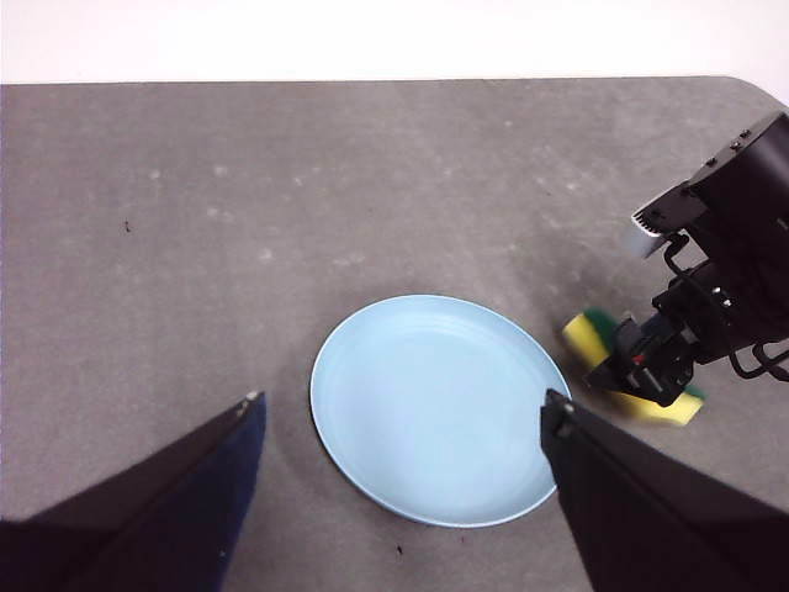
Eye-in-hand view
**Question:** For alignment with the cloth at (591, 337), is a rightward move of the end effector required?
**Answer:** yes

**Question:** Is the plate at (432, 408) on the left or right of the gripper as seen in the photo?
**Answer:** right

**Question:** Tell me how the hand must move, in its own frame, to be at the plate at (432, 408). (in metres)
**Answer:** right 0.022; down 0.162; forward 0.262

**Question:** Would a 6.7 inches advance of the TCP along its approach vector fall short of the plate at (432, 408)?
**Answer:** yes

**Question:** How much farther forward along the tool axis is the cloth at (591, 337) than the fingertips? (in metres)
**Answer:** 0.312

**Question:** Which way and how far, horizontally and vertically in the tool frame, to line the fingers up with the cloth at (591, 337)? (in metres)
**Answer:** right 0.156; down 0.124

